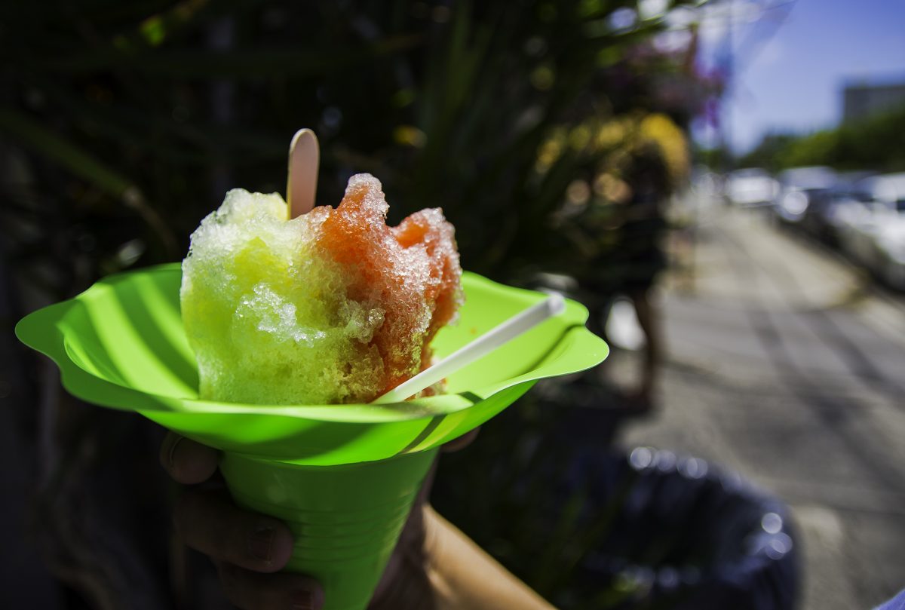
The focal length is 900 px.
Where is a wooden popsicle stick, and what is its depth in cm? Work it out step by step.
Pixel: (302, 173)
Edges: (299, 216), (306, 129)
Span in the image = sqrt((306 - 299)^2 + (216 - 129)^2) = 87 px
True span ≈ 2.6 cm
Distance from the camera = focal length * true span / span in the image = 900 * 2.6 / 87 = 26.9 cm
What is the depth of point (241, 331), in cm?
24.8
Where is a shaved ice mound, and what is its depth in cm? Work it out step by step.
Pixel: (316, 298)
Edges: (182, 317), (460, 274)
Span in the image = sqrt((460 - 182)^2 + (317 - 274)^2) = 281 px
True span ≈ 7.9 cm
Distance from the camera = focal length * true span / span in the image = 900 * 7.9 / 281 = 25.3 cm
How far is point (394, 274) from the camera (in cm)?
25.5
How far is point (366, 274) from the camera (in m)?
0.253
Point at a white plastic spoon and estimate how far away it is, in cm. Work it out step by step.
Pixel: (476, 348)
Edges: (371, 403), (565, 299)
Span in the image = sqrt((565 - 371)^2 + (403 - 299)^2) = 220 px
True span ≈ 6.4 cm
Distance from the camera = focal length * true span / span in the image = 900 * 6.4 / 220 = 26.2 cm
